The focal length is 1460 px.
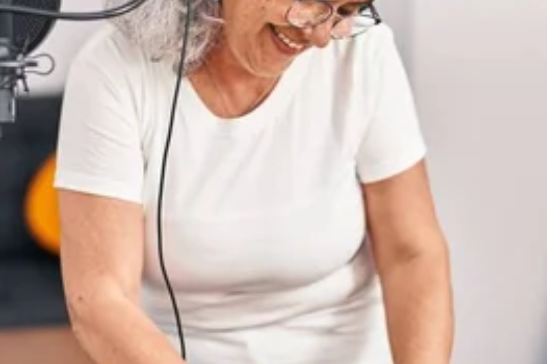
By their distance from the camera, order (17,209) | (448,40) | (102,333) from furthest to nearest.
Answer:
(17,209) → (448,40) → (102,333)

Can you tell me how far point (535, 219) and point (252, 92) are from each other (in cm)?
143

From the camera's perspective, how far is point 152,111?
177 cm

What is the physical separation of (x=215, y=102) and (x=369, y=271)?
0.32 meters

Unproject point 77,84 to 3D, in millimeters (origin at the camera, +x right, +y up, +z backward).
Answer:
(-238, 119, -1764)

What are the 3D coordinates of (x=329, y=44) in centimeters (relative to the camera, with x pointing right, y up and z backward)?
(7, 17, -182)

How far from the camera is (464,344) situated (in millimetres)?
3143

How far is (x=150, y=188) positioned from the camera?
1.79 m

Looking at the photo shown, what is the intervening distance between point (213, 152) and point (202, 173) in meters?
0.03

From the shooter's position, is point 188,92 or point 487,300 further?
point 487,300

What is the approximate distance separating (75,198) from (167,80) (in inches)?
7.4

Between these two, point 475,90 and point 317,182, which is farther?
point 475,90

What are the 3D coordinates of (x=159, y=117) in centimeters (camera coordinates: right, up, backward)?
(-14, 8, -178)

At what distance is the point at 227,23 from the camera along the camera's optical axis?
1758 millimetres

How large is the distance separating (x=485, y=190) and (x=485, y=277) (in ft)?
0.62

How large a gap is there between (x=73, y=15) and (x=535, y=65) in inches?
78.9

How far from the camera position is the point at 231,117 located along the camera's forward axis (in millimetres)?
1824

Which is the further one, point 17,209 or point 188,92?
point 17,209

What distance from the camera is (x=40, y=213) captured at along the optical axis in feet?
13.5

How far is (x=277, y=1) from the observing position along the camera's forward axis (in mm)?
1684

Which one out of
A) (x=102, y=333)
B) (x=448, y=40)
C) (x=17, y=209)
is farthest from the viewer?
(x=17, y=209)

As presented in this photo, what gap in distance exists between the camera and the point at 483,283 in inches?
123

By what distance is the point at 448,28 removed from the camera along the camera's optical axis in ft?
9.88
